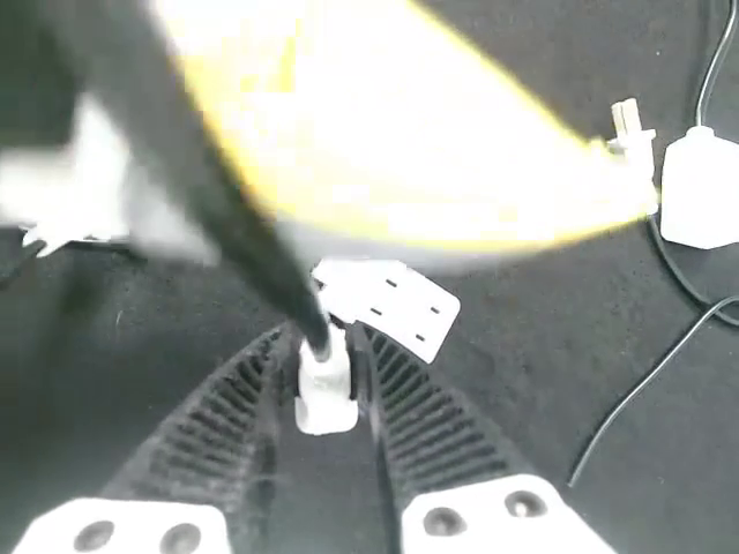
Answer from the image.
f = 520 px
| measured distance point (490, 516) to the white plug located at (325, 398) | 5.6 centimetres. |
| the slotted socket located at (387, 302) vs the white plug located at (325, 398) nearer | The white plug. |
| range to point (207, 369) | 19.9 centimetres. |
| more distant of point (714, 245) / point (67, 420) | Point (714, 245). |
